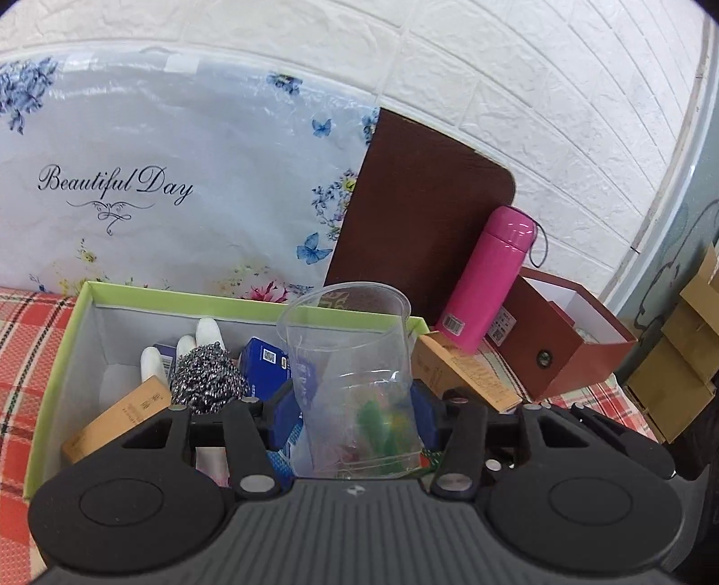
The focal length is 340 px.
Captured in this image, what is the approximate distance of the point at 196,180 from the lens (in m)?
0.263

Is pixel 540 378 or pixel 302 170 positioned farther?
pixel 540 378

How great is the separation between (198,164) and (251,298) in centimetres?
15.8

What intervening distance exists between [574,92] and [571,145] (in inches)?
3.26

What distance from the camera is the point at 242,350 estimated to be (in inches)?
9.17

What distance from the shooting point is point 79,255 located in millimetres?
259

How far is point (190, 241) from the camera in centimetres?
29.7

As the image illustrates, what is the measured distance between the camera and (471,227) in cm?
39.3

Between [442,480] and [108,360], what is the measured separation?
0.284 meters

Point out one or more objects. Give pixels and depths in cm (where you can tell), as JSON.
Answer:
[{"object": "steel scourer", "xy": [207, 378], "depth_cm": 16.6}, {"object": "tan carton", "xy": [122, 414], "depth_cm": 15.0}, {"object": "clear plastic cup", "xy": [351, 360]}, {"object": "open green box", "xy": [81, 311], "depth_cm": 16.7}]

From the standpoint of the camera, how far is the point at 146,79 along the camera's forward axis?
191mm

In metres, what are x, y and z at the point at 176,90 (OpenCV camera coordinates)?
(-0.149, -0.180, 0.208)

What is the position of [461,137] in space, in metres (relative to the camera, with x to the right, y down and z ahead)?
(0.123, -0.191, 0.336)

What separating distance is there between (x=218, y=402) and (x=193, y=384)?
1.7 centimetres

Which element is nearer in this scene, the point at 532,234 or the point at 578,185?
the point at 532,234

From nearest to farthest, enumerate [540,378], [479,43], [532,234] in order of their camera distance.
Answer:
[479,43] < [532,234] < [540,378]

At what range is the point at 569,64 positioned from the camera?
29.2 centimetres

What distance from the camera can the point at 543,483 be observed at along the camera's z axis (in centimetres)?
5.4
